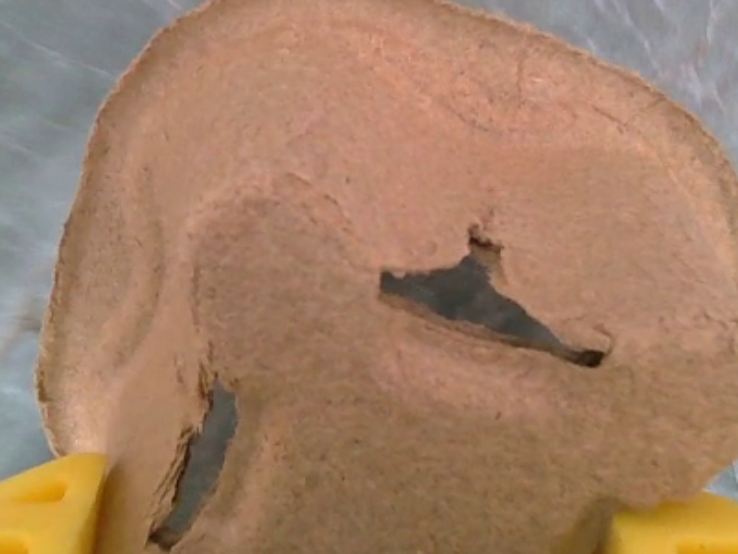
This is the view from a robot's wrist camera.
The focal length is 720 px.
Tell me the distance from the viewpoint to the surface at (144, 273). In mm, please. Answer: 89 mm
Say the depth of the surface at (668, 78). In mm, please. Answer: 148 mm
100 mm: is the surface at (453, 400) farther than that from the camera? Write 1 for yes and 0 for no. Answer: 0
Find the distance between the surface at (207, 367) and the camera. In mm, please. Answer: 72 mm
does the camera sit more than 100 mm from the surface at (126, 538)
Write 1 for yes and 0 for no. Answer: 0
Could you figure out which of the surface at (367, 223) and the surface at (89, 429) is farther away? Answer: the surface at (89, 429)
